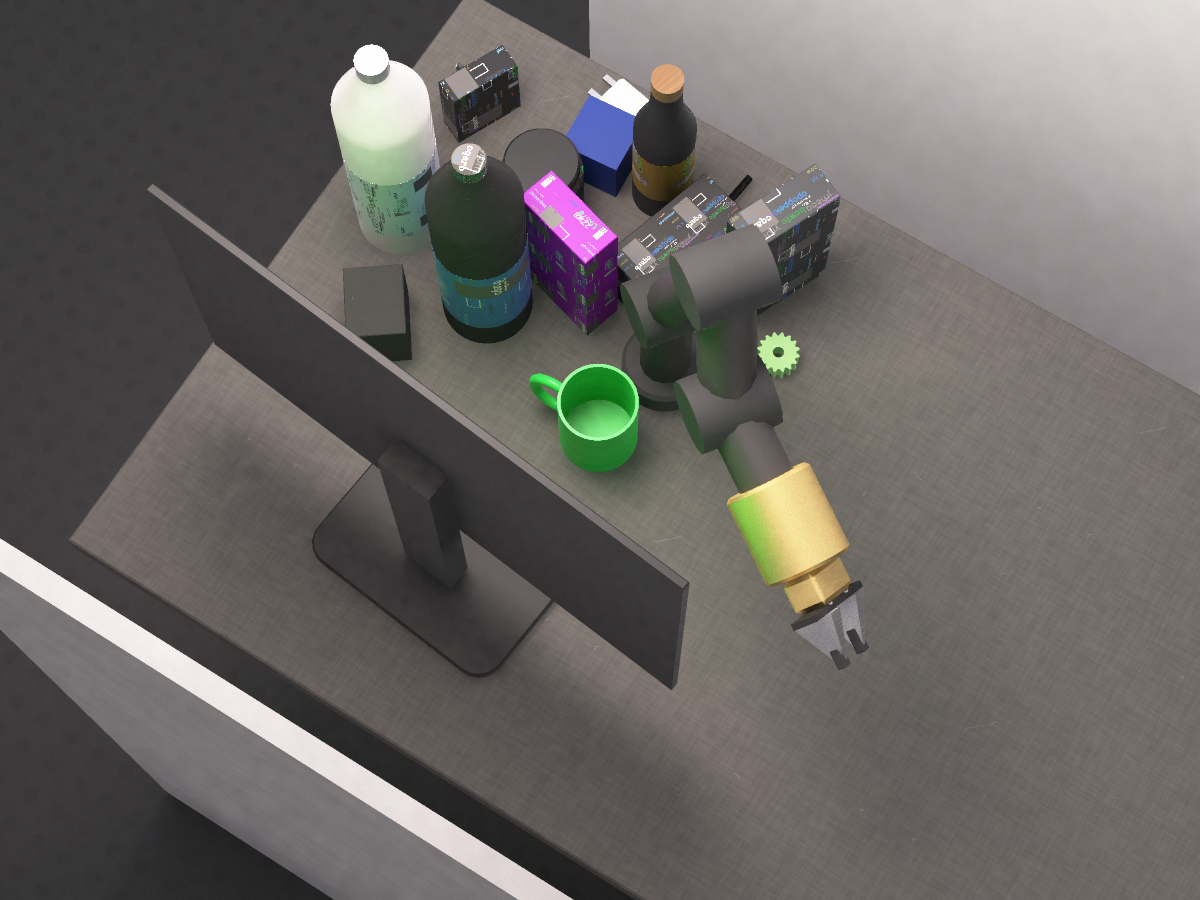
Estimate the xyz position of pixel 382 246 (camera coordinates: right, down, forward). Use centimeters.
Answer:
(-21.4, -20.0, 220.2)

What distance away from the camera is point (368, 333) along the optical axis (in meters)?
2.11

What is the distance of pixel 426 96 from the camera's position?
200.4 cm

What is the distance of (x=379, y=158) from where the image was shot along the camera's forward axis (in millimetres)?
2012

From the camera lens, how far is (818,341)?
217.9 centimetres

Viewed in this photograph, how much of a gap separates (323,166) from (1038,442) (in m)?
1.39

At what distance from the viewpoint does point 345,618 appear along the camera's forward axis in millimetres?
2091

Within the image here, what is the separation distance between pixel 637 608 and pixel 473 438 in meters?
0.20

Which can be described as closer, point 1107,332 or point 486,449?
point 486,449

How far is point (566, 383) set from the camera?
6.789 ft

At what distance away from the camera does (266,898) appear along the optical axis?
286.3cm

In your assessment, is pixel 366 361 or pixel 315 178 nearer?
pixel 366 361

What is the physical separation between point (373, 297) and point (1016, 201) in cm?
83.5

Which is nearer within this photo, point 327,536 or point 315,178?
point 327,536

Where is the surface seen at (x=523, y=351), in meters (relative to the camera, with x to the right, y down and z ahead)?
(-0.074, -0.096, 2.177)

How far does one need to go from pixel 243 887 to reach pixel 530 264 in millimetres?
1090

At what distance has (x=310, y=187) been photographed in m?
3.19

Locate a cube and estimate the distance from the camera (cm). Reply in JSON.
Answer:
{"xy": [604, 144], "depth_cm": 218.2}
